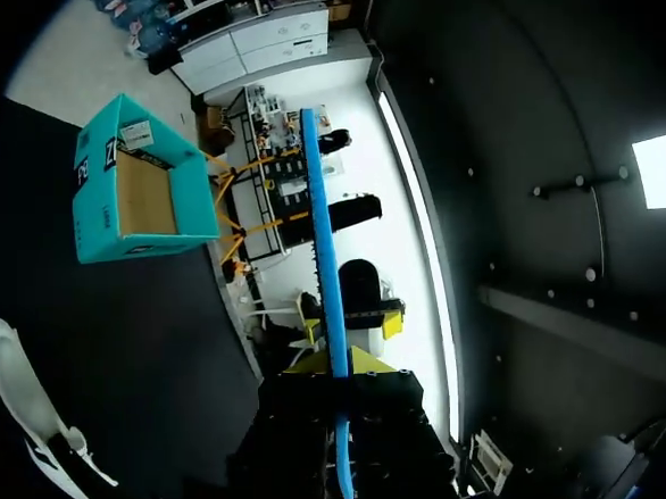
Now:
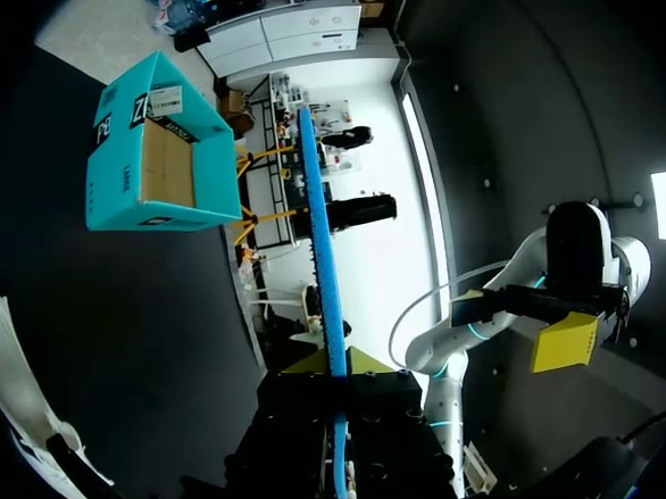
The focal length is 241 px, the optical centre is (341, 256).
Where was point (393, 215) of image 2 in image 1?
[379, 214]
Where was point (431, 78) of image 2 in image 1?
[405, 74]
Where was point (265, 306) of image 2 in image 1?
[262, 316]
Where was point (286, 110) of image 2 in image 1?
[265, 121]
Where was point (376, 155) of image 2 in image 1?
[357, 156]
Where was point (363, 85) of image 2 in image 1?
[338, 88]
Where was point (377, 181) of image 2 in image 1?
[361, 182]
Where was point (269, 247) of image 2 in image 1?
[261, 258]
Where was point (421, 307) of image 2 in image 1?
[416, 302]
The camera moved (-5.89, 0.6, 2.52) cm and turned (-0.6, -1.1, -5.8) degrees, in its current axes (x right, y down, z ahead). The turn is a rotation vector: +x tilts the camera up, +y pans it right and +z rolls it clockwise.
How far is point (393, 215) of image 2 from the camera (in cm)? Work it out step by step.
Same point in image 1: (379, 214)
Lens distortion: small
Without the rotation = (379, 214) rotated by (0.6, 1.1, 5.8) degrees = (388, 216)
Disparity in x = 388 - 393 = -5 px, too small to triangulate
Depth: about 231.3 cm
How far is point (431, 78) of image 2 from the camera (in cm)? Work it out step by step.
Same point in image 1: (405, 74)
Lens distortion: too large to triangulate
Depth: about 268.2 cm
